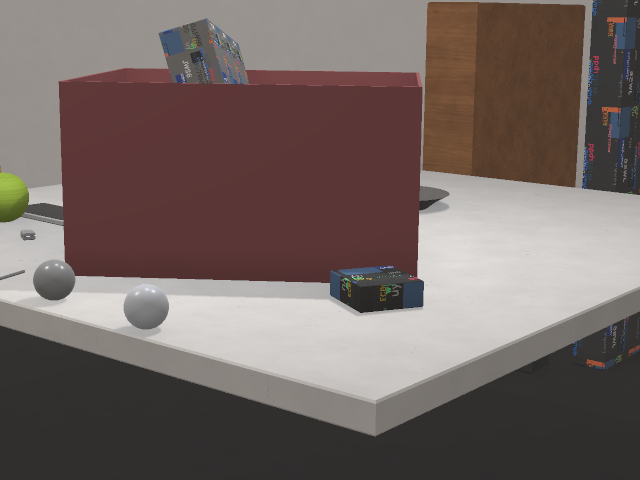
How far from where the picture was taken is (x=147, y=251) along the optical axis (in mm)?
1284

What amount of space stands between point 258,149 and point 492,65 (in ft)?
5.02

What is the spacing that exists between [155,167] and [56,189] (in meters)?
0.70

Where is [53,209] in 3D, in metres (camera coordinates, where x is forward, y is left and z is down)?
(1.674, 0.392, -0.045)

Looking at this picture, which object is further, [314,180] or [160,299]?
[314,180]

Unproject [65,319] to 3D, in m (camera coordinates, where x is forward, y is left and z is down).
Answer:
(1.124, 0.252, 0.079)

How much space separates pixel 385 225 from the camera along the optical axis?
1.26m

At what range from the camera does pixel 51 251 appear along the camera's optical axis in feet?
4.67

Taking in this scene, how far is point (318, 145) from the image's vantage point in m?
1.25

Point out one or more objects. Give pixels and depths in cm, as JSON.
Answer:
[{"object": "ball", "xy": [54, 280], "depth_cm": 116.3}]

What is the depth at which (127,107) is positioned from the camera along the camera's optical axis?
125.3 cm

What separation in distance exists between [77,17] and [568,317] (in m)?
3.41

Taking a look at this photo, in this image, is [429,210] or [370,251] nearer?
[370,251]

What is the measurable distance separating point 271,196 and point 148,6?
3132 mm

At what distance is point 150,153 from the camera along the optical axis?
126.2 centimetres

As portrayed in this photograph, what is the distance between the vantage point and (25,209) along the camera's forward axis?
63.40 inches

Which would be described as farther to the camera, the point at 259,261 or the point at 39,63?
the point at 39,63

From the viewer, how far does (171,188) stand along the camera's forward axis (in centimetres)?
126.8
